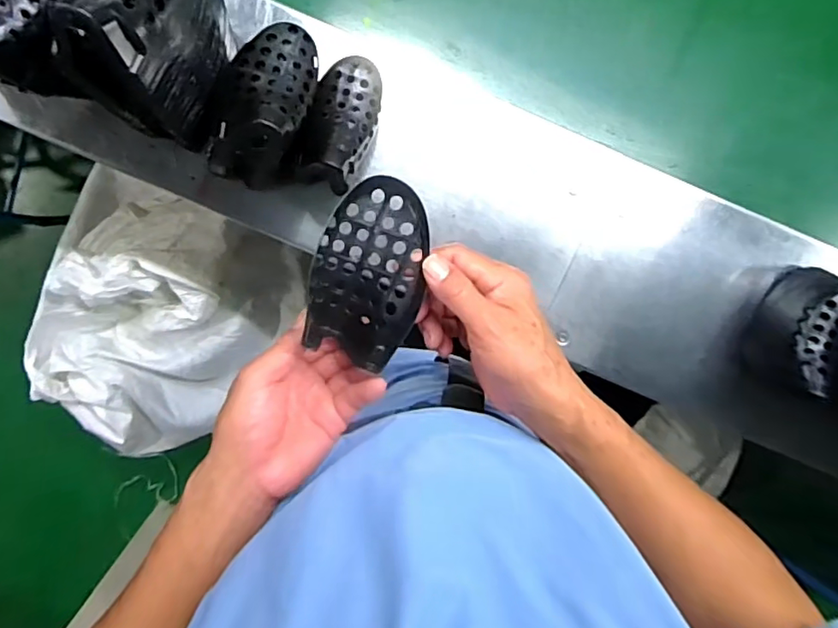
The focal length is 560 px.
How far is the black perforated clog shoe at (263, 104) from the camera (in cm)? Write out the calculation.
Edge pixels: (294, 23), (234, 177)
True size parallel to the image plane: about 14.1 cm
Size in pixels = sqrt((294 - 234)^2 + (177 - 23)^2) = 165 px
Distance from the camera = focal length * true size / size in pixels = 560 * 14.1 / 165 = 47.9 cm
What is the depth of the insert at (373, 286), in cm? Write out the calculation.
Edge pixels: (401, 180), (344, 353)
True size parallel to the image plane: about 13.3 cm
Size in pixels = sqrt((401 - 344)^2 + (353 - 180)^2) = 182 px
Distance from the camera = focal length * true size / size in pixels = 560 * 13.3 / 182 = 40.9 cm
